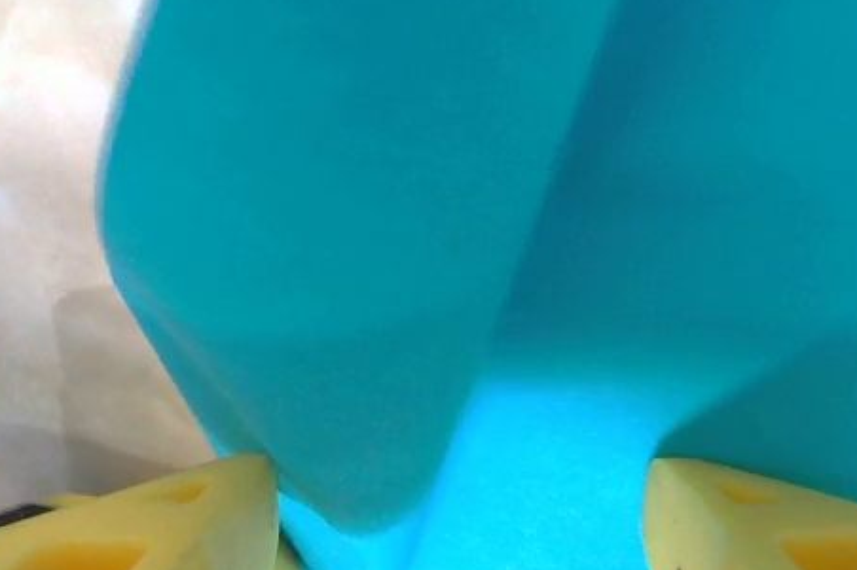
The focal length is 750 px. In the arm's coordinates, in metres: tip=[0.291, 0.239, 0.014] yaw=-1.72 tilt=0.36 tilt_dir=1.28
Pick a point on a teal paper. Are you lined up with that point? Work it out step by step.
Teal paper: pixel (480, 124)
Where the gripper would land: (482, 458)
Gap right in the picture ≈ 0.000 m
Gap up in the picture ≈ 0.047 m
Picture right, in the arm's axes = (cos(yaw), sin(yaw)) = (cos(-1.72), sin(-1.72)) = (-0.149, -0.989)
Picture up, in the arm's axes = (-sin(yaw), cos(yaw)) = (0.989, -0.149)
Move = gap right · picture right + gap up · picture up = 0.000 · (-0.149, -0.989) + 0.047 · (0.989, -0.149) = (0.046, -0.007) m
Goal = tip + move = (0.291, 0.239) + (0.046, -0.007) = (0.337, 0.232) m
Distance to move = √(0.046² + (-0.007)²) = 0.047 m
Lined up (within 0.02 m)? 0.047 ≥ 0.02, so no
